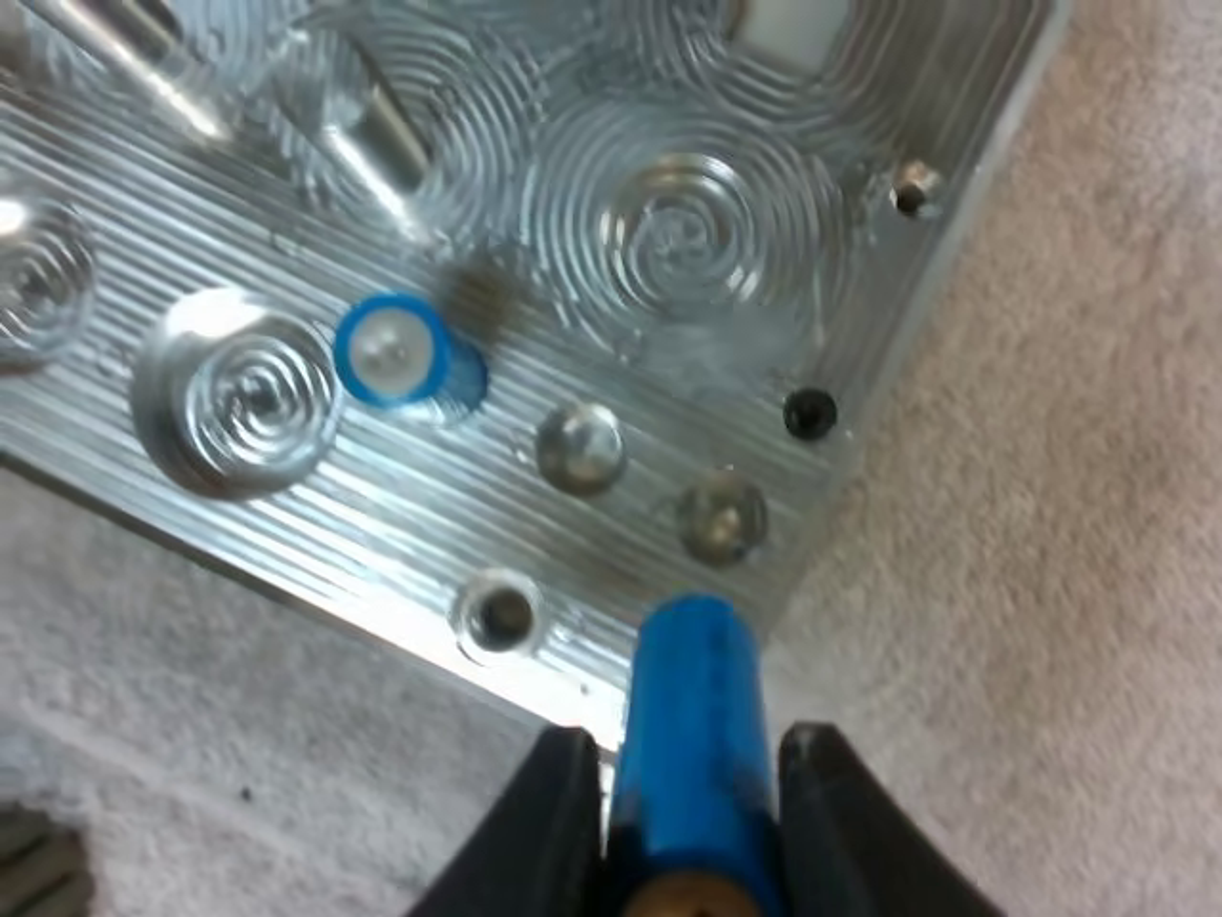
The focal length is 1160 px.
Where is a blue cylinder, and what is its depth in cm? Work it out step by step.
Pixel: (401, 358)
Edge pixels: (399, 408), (425, 304)
Apparent span = sqrt((425 - 399)**2 + (408 - 304)**2) = 107 px
Actual span ~ 1.7 cm
Distance = focal length * actual span / apparent span = 1160 * 1.7 / 107 = 18.4 cm
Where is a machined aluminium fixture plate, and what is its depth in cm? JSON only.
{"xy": [684, 214], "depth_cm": 22.8}
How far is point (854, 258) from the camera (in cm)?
22.8
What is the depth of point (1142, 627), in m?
0.29
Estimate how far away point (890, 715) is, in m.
0.29
